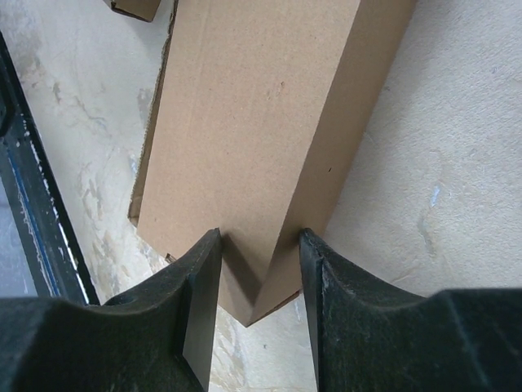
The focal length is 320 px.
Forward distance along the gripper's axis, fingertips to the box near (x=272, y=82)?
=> around 32 mm
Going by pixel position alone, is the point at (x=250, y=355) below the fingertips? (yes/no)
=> yes
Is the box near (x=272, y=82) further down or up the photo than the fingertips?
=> up
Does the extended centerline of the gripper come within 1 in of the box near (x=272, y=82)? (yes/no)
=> no
